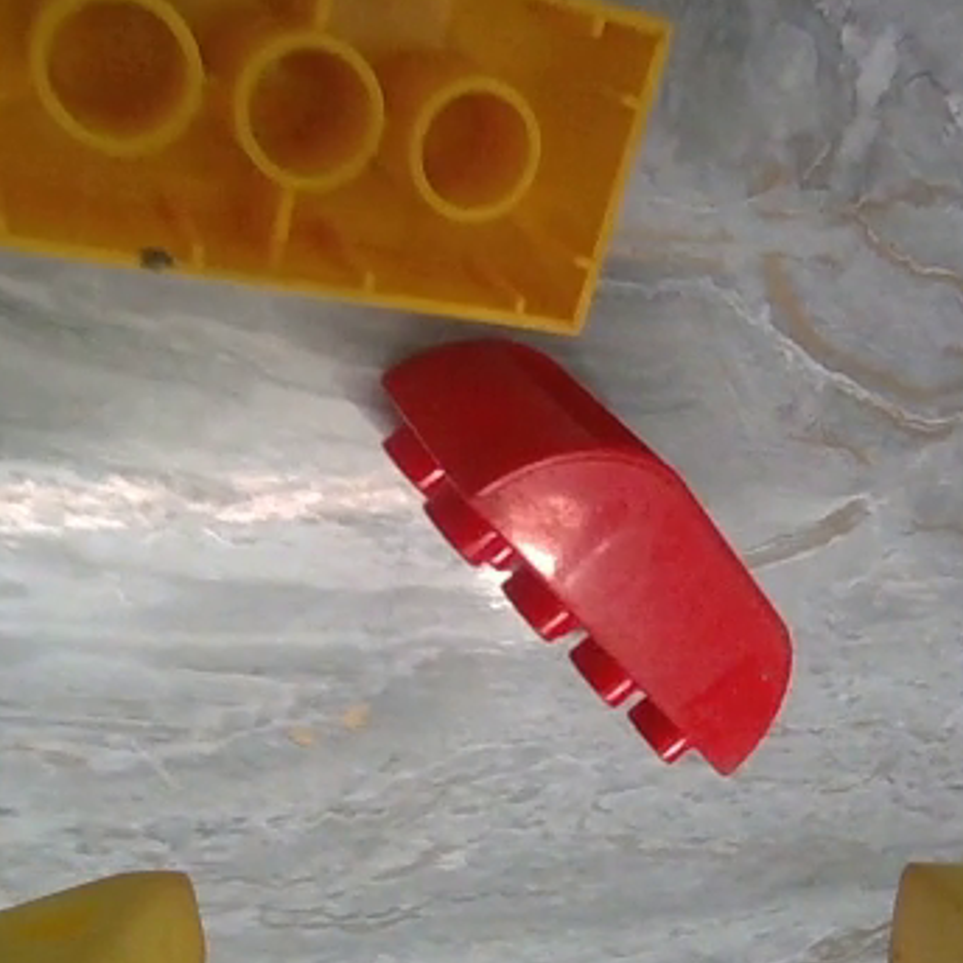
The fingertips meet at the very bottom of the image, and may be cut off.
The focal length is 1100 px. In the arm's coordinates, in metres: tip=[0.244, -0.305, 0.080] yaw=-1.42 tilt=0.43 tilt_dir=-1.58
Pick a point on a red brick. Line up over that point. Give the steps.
Red brick: pixel (583, 544)
Going straight down, the gripper lands at: (333, 560)
Gap right in the picture ≈ 0.021 m
Gap up in the picture ≈ 0.014 m
Picture right, in the arm's axes = (cos(yaw), sin(yaw)) = (cos(-1.42), sin(-1.42)) = (0.150, -0.989)
Picture up, in the arm's axes = (-sin(yaw), cos(yaw)) = (0.989, 0.150)
Move = gap right × picture right + gap up × picture up = 0.021 × (0.150, -0.989) + 0.014 × (0.989, 0.150) = (0.017, -0.019) m
Target = tip + move = (0.244, -0.305) + (0.017, -0.019) = (0.261, -0.324) m
Distance to move = √(0.017² + (-0.019)²) = 0.025 m
Lined up already (within 0.02 m)? 0.025 ≥ 0.02, so no
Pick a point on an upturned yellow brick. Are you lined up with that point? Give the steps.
Upturned yellow brick: pixel (261, 96)
Going straight down, the gripper lands at: (333, 560)
Gap right in the picture ≈ -0.006 m
Gap up in the picture ≈ 0.061 m
Picture right, in the arm's axes = (cos(yaw), sin(yaw)) = (cos(-1.42), sin(-1.42)) = (0.150, -0.989)
Picture up, in the arm's axes = (-sin(yaw), cos(yaw)) = (0.989, 0.150)
Move = gap right × picture right + gap up × picture up = -0.006 × (0.150, -0.989) + 0.061 × (0.989, 0.150) = (0.059, 0.015) m
Target = tip + move = (0.244, -0.305) + (0.059, 0.015) = (0.303, -0.290) m
Distance to move = √(0.059² + 0.015²) = 0.061 m
Lined up (within 0.02 m)? 0.061 ≥ 0.02, so no
